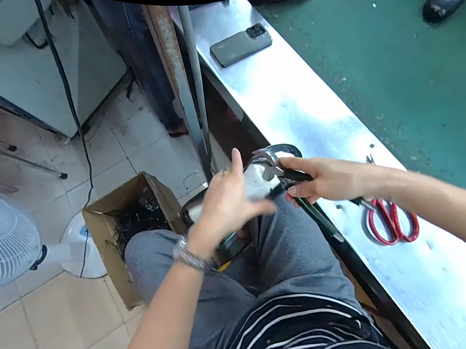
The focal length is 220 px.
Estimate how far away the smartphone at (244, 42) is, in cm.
61.9
